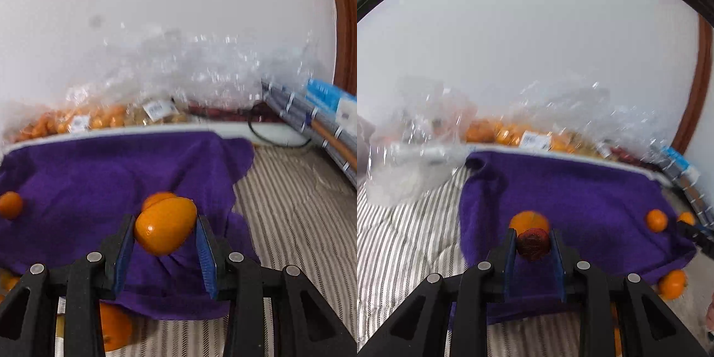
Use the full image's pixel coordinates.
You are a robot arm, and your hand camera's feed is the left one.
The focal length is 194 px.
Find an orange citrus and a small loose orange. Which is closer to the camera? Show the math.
Orange citrus: at (165, 229), depth ~ 10.1 cm
Small loose orange: at (9, 205), depth ~ 19.3 cm
Depths: 10.1 < 19.3
Closer to the camera: orange citrus
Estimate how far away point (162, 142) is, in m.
0.26
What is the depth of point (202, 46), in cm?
30.4
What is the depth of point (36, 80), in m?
0.38
